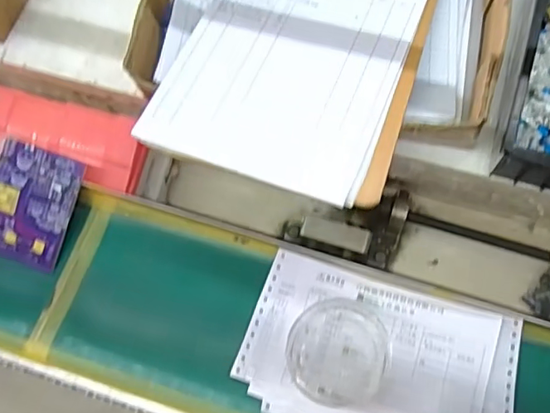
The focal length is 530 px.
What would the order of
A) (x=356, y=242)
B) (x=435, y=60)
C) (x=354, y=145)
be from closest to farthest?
1. (x=354, y=145)
2. (x=435, y=60)
3. (x=356, y=242)

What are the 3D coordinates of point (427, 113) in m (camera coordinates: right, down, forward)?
(0.156, -0.095, 0.531)

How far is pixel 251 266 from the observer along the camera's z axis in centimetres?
56.0

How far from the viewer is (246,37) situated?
0.54 m

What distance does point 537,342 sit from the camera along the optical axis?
1.669ft

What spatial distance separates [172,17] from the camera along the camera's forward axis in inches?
22.84

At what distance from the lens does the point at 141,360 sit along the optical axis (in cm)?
55.0

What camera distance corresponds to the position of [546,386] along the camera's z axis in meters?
0.50

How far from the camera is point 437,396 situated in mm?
505

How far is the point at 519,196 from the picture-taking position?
1.869 ft

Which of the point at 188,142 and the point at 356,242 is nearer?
the point at 188,142

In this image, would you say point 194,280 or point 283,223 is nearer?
point 194,280

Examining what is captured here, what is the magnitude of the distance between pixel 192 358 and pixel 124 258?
0.427 ft

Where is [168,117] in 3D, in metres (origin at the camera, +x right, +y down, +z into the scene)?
(-0.097, -0.083, 0.507)

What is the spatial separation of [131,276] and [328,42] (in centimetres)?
31.7

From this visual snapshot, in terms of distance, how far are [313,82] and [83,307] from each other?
334 millimetres

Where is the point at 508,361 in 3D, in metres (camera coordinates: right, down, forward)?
(0.231, 0.153, 0.505)

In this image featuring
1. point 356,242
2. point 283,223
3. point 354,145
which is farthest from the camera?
point 283,223

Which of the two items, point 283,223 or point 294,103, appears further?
point 283,223

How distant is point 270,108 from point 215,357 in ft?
0.84

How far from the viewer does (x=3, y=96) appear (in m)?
0.67

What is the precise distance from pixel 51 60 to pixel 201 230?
269 millimetres

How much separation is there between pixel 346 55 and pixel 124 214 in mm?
295
